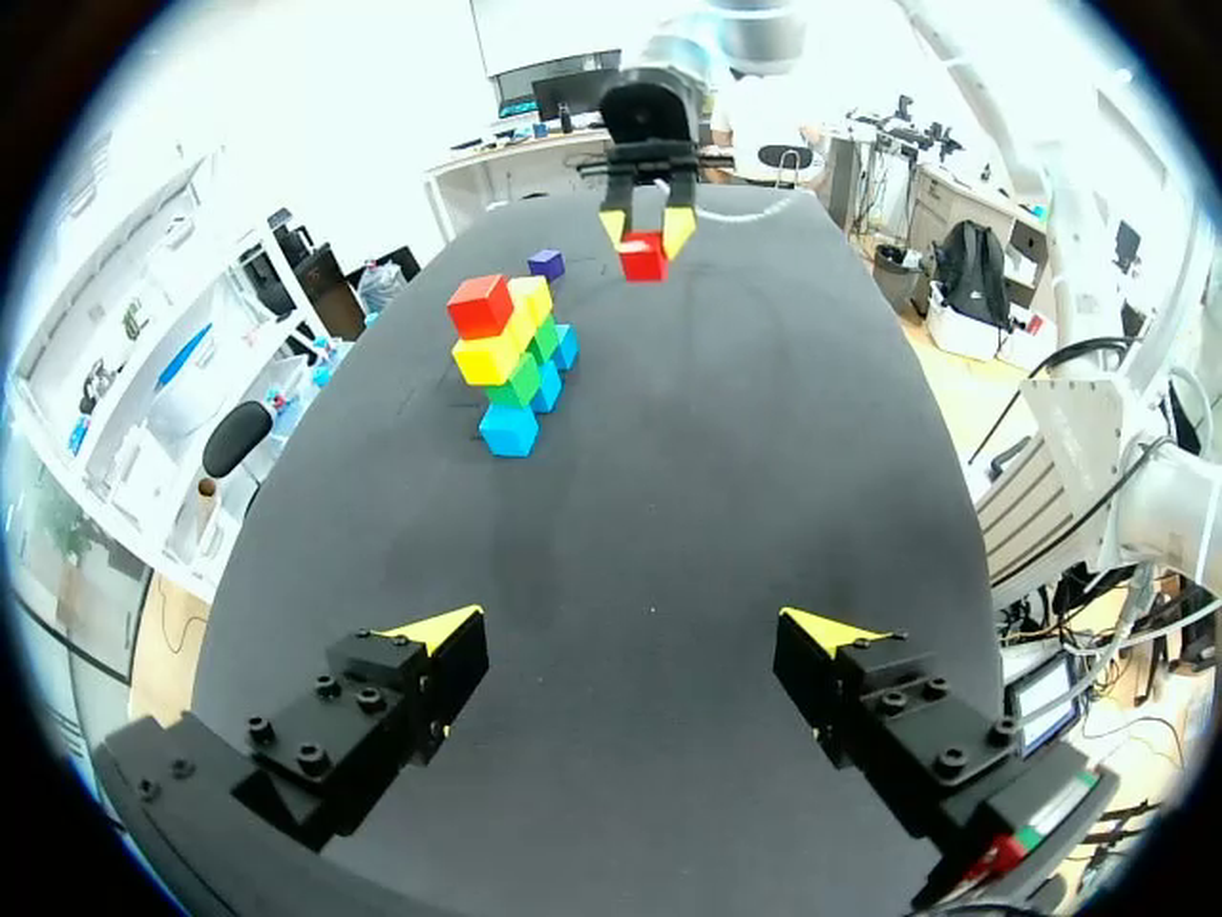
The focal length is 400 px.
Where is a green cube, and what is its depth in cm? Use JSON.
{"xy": [520, 386], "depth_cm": 26.7}
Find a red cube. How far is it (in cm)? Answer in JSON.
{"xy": [482, 306], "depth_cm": 21.8}
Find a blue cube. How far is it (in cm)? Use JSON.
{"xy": [506, 428], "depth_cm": 27.0}
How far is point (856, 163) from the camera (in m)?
1.698
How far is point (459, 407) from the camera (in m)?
0.336
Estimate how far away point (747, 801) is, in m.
0.146
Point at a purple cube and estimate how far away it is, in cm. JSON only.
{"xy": [545, 262], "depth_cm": 42.6}
